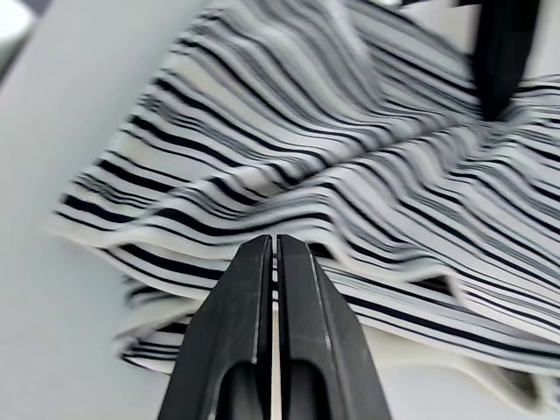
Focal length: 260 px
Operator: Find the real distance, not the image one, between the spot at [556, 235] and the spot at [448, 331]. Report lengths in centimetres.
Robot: 10.3 centimetres.
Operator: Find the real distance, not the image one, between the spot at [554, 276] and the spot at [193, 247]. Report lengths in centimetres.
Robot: 21.1 centimetres.
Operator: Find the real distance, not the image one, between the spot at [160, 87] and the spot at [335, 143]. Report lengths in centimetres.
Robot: 10.8 centimetres.
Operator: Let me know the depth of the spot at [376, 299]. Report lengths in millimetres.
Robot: 137 millimetres.
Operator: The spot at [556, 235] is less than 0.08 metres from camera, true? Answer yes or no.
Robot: No.
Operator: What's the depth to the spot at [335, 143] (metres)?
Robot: 0.159 metres.
